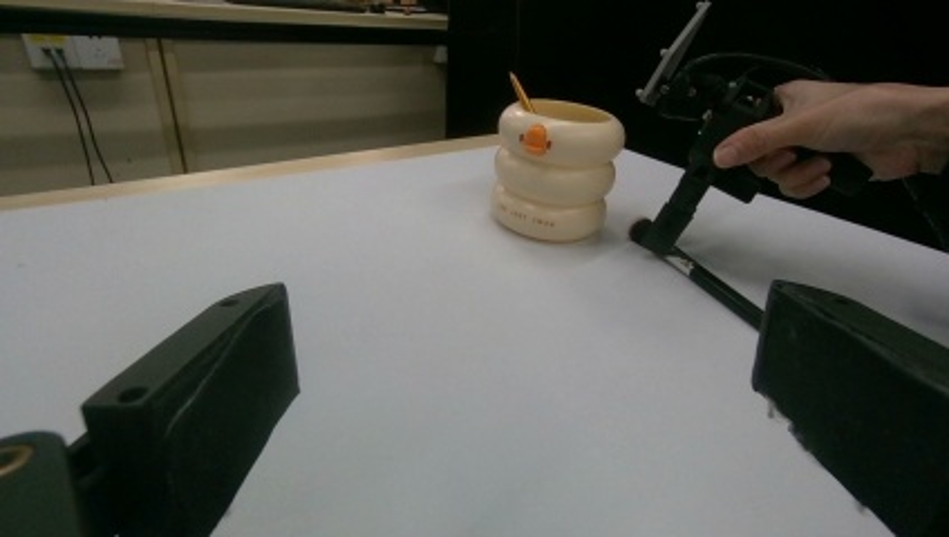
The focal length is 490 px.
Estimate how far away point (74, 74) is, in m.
1.16
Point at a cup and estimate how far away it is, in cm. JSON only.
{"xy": [556, 173], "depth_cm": 37.1}
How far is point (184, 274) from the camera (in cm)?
31.1
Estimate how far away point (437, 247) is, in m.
0.38
